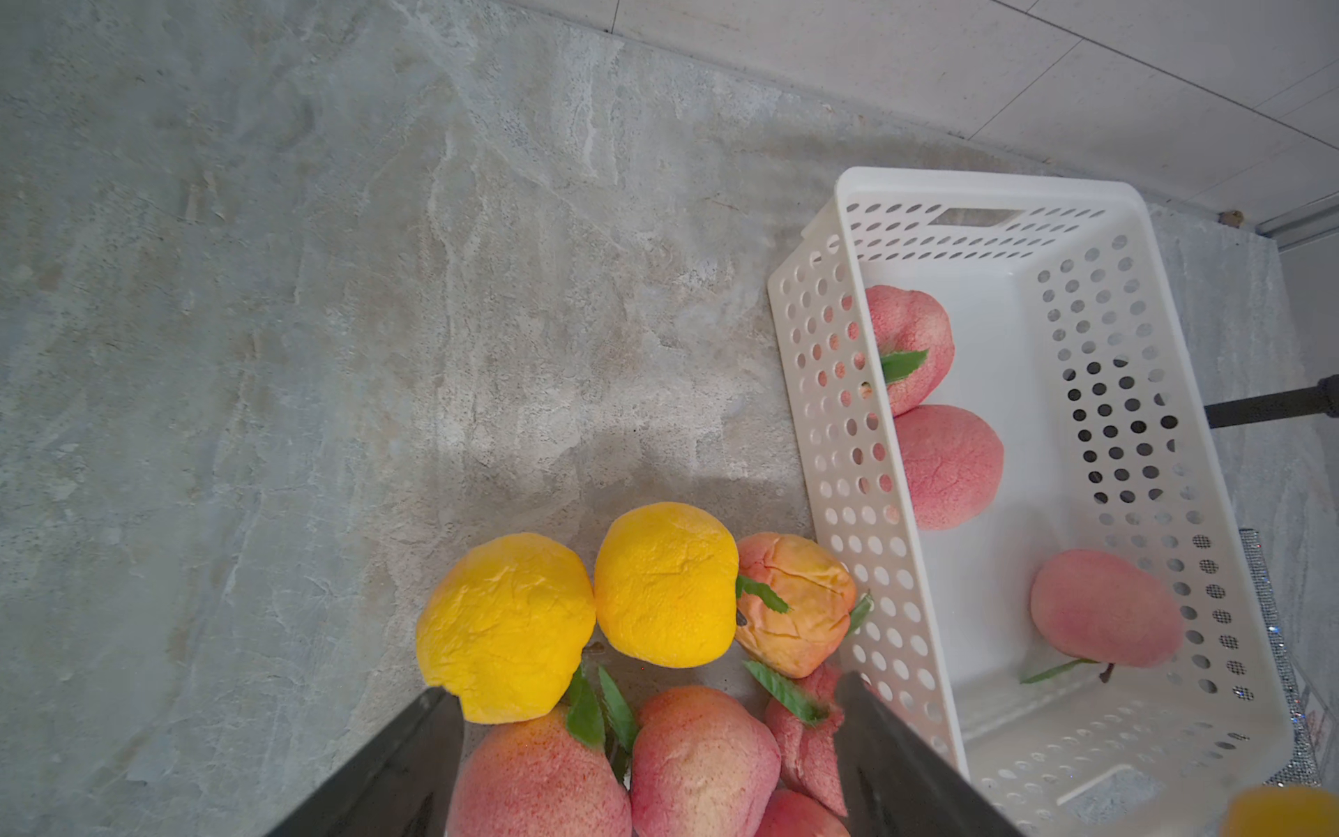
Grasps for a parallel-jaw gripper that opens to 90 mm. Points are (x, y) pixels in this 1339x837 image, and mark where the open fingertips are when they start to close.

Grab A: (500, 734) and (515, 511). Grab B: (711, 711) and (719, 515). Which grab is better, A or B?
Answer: A

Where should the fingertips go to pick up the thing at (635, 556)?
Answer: [[529, 506], [545, 730]]

